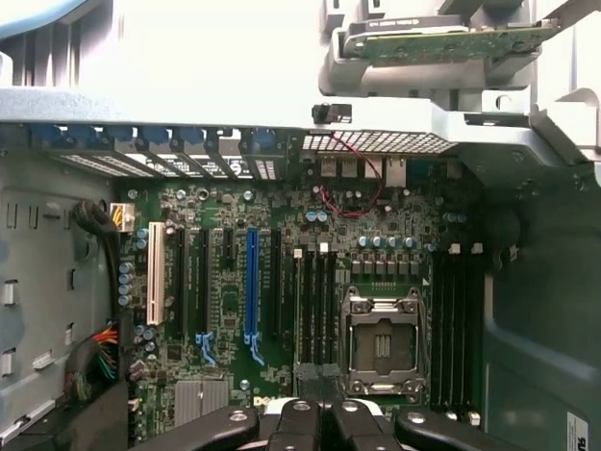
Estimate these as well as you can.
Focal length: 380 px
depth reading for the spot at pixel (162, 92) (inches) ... 7.2
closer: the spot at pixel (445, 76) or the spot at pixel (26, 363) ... spot at pixel (26, 363)
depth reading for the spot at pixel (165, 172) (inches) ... 12.3
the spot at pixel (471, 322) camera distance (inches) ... 13.4
